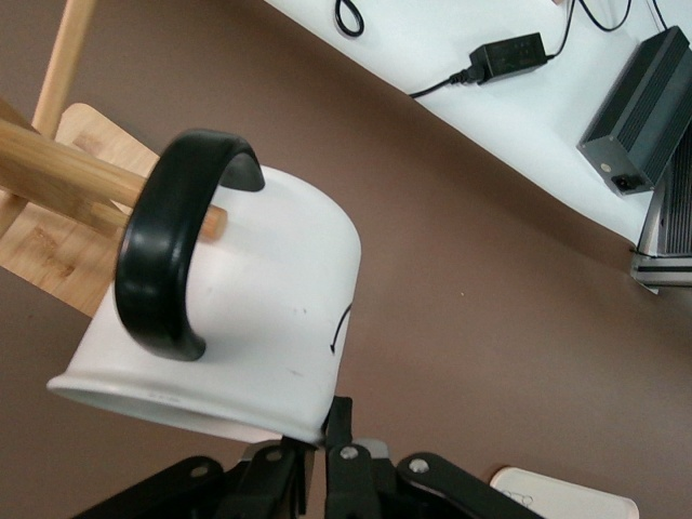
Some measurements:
1. Pick the farther one: the point at x=319, y=362 or the bamboo peg at x=104, y=178.
I think the point at x=319, y=362.
2. Pick the farther one: the black handle at x=173, y=243 or the point at x=142, y=453.
I think the point at x=142, y=453.
3. Pick the farther one: the point at x=181, y=104 or the point at x=195, y=243.
I think the point at x=181, y=104.
4. Tell me how far into the scene the point at x=588, y=257 sits, measured from the camera. Measure in m.
Around 0.638 meters.
5. how far is it the point at x=181, y=104 to the point at x=195, y=243
Measure in m.
Somewhere around 0.397 meters.
6. Distance from camera to the point at x=630, y=257: does it exceed 0.9 meters? (Y/N)
N
7. Camera-to-point at x=547, y=439 range? Measure in m.
0.603 meters, roughly.
